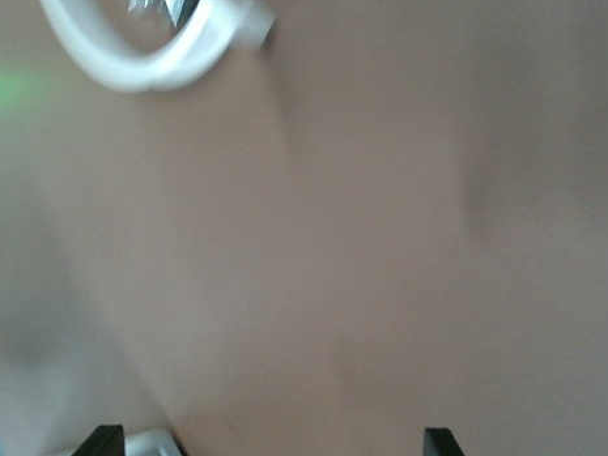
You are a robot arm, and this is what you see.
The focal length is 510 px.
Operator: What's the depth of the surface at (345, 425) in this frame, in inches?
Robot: 11.6 in
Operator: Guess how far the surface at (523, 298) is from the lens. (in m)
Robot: 0.213 m
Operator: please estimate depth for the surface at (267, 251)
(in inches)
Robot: 11.5 in
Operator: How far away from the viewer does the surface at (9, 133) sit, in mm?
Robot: 426 mm
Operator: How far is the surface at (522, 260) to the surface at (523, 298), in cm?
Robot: 1.7 cm
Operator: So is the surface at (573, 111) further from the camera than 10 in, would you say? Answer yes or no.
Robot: No
